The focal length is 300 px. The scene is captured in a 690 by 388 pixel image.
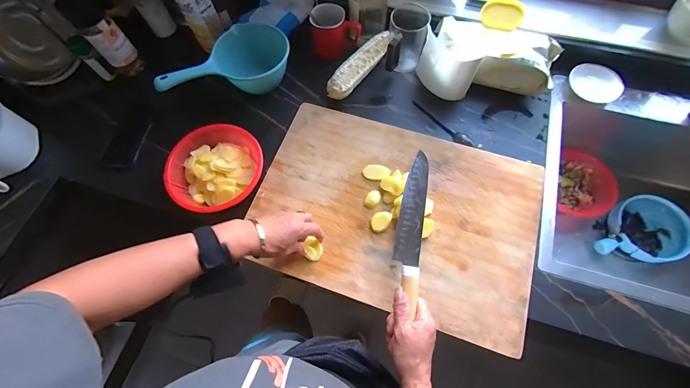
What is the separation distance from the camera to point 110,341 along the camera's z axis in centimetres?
107.9

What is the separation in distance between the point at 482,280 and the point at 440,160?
227 millimetres

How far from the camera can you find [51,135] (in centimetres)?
66.5

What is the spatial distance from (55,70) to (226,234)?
66.6cm

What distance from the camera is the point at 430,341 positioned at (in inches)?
16.20

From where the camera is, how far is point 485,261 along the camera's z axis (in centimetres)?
51.6

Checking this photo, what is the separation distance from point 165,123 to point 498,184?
695 mm

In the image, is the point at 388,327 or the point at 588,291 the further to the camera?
the point at 588,291

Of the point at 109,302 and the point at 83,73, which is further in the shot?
the point at 83,73

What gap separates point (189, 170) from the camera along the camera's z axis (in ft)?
1.91

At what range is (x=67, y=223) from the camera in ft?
2.11

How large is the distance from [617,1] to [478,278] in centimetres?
71.3

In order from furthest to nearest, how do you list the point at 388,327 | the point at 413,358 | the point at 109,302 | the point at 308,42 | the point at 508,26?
1. the point at 308,42
2. the point at 508,26
3. the point at 388,327
4. the point at 413,358
5. the point at 109,302

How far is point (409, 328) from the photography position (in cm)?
41.6

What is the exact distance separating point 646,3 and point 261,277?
1389 mm

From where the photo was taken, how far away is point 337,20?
0.65 m

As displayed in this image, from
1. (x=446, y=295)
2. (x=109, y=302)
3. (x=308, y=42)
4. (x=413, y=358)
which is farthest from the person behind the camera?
(x=308, y=42)

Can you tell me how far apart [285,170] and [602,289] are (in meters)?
0.59

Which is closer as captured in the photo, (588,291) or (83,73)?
(588,291)

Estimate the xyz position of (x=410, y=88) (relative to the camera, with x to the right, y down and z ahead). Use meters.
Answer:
(0.144, -0.233, 0.671)

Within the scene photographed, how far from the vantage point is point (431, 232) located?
526 mm

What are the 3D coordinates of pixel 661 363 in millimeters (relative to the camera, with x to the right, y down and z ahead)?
(1151, 615, 1106)

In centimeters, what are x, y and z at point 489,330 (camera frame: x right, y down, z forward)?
(22.5, 21.3, 47.4)
